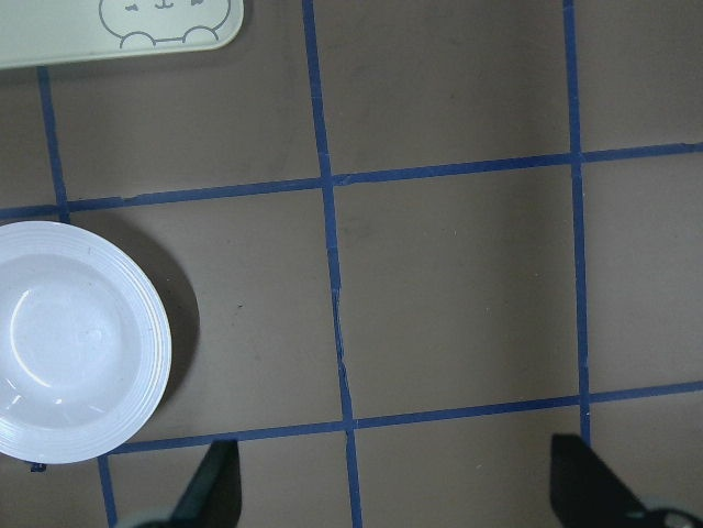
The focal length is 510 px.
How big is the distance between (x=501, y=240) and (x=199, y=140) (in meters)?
0.30

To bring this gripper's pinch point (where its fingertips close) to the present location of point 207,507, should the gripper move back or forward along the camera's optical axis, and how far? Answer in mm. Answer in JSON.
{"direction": "back", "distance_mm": 44}

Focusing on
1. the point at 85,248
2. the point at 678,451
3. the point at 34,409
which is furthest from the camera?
the point at 678,451

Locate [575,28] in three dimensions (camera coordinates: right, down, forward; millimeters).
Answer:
(205, -219, 473)

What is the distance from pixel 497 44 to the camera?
0.47 metres

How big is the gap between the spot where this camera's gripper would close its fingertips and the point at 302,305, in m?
0.34

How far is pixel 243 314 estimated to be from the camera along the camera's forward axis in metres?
0.49

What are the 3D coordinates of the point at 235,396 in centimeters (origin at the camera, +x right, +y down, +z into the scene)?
(-11.6, 12.9, 50.0)

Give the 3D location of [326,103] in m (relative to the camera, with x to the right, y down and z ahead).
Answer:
(-0.025, -0.147, 0.471)

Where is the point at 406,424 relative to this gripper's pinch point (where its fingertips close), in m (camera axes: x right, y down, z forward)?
(0.041, 0.102, 0.350)

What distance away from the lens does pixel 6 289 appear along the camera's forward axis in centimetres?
46.2

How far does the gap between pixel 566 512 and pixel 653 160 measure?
454 mm

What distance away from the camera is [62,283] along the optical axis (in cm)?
46.9

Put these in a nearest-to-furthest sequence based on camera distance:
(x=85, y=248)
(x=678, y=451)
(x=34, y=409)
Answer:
(x=85, y=248) < (x=34, y=409) < (x=678, y=451)

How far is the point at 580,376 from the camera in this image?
1.681 feet

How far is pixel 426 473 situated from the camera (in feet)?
1.70

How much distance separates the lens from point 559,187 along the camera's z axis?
48.9 centimetres

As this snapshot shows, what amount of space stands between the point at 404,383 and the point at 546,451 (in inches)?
6.44

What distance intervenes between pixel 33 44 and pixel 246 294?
29.1 centimetres

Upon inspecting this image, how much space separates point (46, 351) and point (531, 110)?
509 millimetres

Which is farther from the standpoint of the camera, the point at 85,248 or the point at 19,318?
the point at 19,318

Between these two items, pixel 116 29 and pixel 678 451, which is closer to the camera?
pixel 116 29

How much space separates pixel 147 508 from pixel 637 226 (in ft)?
1.83

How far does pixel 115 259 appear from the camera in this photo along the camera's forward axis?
0.45 meters

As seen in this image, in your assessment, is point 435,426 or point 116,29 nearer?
point 116,29

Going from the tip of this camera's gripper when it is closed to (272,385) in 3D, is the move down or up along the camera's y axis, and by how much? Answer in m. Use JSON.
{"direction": "down", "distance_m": 0.061}

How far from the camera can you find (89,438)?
46.9 centimetres
